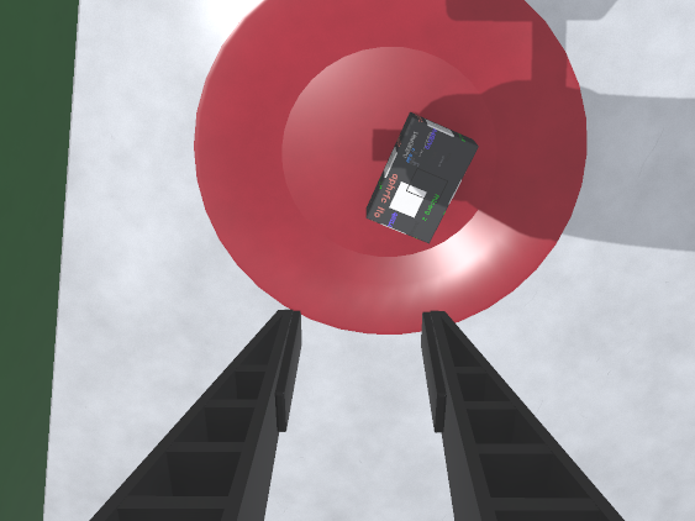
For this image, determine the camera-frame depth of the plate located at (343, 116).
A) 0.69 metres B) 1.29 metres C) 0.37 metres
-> C)
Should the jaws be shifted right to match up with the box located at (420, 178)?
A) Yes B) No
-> A)
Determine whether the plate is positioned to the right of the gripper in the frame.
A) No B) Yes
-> A)
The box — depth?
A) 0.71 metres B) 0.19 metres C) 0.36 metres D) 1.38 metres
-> C)
